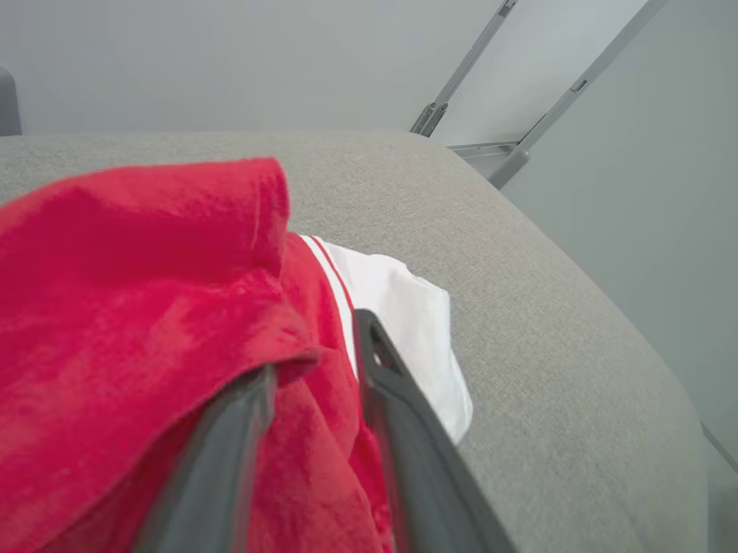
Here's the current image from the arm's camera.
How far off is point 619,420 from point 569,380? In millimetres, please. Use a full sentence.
Between point 569,380 and point 619,420, the distance is 63 millimetres.

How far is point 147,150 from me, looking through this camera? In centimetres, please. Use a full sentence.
The range from the camera to point 147,150 is 22.7 centimetres.

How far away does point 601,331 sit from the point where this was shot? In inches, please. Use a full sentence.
In this image, the depth of point 601,331 is roughly 17.7 inches.

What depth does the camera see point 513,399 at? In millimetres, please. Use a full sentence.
Point 513,399 appears at a camera distance of 274 millimetres.

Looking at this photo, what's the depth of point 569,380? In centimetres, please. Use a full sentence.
Point 569,380 is at a depth of 34.2 centimetres.

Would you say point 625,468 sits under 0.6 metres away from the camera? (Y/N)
Y

